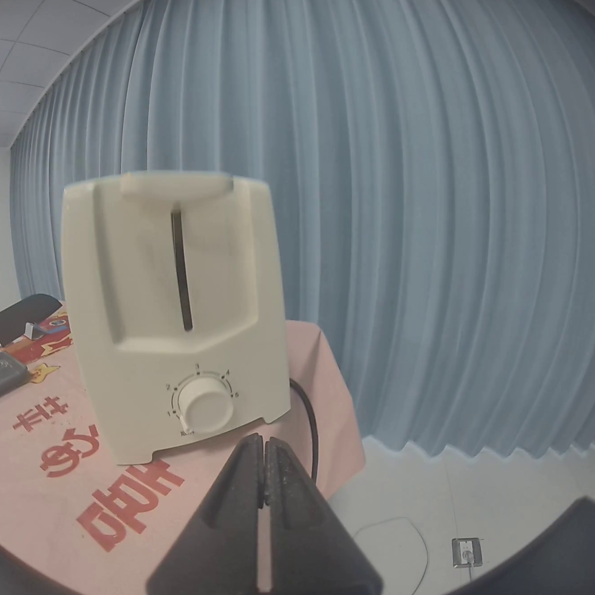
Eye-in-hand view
Q: For a two-finger grasp, how wide is the round knob at x=207, y=404 in cm? Roughly is fine. Tell me briefly.
A: Around 3 cm, I'd say.
